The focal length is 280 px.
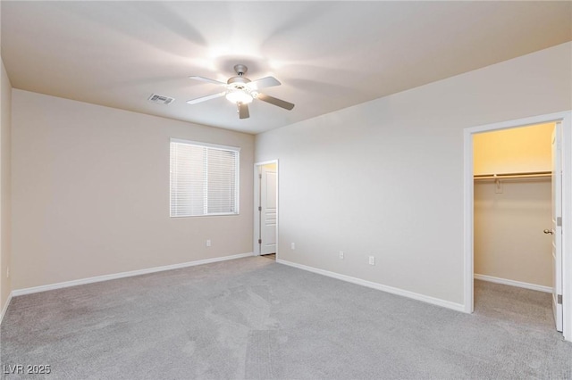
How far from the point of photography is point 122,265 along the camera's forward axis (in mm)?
4520

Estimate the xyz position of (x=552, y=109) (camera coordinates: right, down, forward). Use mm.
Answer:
(2505, -760, 2656)

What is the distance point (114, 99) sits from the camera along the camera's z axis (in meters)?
4.05

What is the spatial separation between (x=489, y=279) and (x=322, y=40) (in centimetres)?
431

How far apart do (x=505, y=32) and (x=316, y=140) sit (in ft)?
9.54

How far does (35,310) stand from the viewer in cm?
318

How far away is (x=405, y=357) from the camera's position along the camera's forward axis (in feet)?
7.43

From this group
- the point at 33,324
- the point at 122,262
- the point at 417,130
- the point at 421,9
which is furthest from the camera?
the point at 122,262

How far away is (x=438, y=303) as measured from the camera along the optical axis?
336 centimetres

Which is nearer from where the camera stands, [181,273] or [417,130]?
[417,130]

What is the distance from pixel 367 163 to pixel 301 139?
1.49 metres

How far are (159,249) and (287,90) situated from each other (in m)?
3.45

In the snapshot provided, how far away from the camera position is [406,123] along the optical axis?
3.73 meters

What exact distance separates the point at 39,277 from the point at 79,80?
269cm

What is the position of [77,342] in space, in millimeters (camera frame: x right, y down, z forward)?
(-1832, 1345, 2482)

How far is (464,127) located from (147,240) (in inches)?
193

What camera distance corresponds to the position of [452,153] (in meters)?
3.30

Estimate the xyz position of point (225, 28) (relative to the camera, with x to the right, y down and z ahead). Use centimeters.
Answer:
(-50, -134, 235)

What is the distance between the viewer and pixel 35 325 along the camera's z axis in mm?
2822

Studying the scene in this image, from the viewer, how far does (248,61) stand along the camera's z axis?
9.50 feet

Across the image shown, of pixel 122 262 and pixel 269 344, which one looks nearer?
pixel 269 344

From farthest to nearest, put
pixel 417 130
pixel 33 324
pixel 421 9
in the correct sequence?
pixel 417 130, pixel 33 324, pixel 421 9

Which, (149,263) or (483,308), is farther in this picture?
(149,263)
